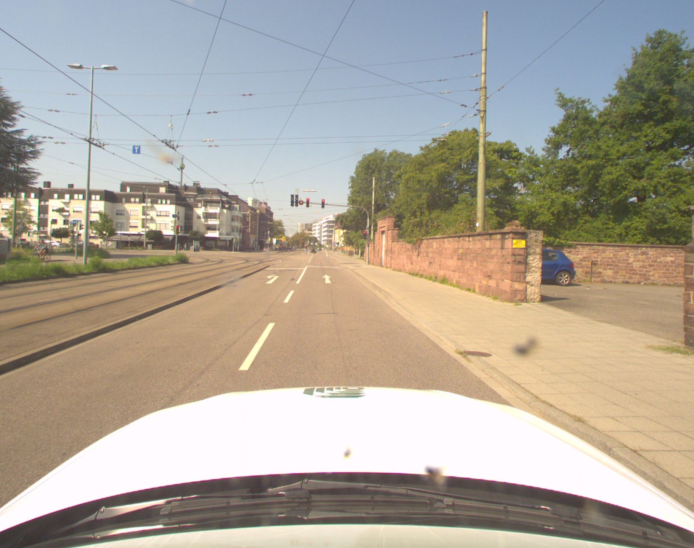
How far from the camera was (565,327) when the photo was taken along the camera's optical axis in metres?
7.29

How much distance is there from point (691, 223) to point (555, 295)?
23.1ft

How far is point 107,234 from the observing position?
226 ft

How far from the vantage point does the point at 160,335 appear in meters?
6.53

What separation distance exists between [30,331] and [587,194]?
32.0m

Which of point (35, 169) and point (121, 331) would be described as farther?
point (35, 169)

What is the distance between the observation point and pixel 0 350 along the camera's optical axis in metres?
5.10

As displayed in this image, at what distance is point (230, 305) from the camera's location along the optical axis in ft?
33.2

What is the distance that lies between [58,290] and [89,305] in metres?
3.56

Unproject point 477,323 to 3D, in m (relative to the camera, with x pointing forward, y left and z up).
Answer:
(7.63, -2.56, -0.94)

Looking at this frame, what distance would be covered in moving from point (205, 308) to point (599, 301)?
36.3 ft

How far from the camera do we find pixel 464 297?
11.1 metres

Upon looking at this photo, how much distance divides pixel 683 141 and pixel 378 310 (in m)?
28.4

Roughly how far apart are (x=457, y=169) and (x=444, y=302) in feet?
78.4

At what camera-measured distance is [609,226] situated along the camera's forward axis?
86.1 feet

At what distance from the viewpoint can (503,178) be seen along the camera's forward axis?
118 ft

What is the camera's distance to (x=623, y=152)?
80.8 ft

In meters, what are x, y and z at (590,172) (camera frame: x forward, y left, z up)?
(25.80, -16.57, 6.92)

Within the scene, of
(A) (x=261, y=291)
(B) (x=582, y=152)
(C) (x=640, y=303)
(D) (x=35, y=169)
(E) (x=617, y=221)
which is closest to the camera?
(C) (x=640, y=303)

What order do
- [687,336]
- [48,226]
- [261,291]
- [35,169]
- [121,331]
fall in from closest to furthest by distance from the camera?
[687,336], [121,331], [261,291], [35,169], [48,226]

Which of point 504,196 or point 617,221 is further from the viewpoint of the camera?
point 504,196

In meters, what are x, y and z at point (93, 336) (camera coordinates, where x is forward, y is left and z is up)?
(6.38, 4.44, -1.08)

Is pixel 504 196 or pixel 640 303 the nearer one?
pixel 640 303
